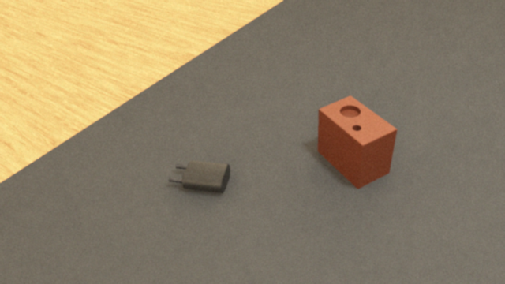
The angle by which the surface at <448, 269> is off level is 0°.
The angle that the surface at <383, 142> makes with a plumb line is 0°.
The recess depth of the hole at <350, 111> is 0.5 cm.
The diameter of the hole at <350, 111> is 1.9 cm.
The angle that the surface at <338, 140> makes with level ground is 90°.
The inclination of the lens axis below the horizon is 41°.
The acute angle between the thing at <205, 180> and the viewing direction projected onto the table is 73°.
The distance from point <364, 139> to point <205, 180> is 15.1 cm.
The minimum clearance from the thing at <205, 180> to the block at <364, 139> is 9.4 cm.
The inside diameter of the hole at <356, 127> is 0.8 cm.
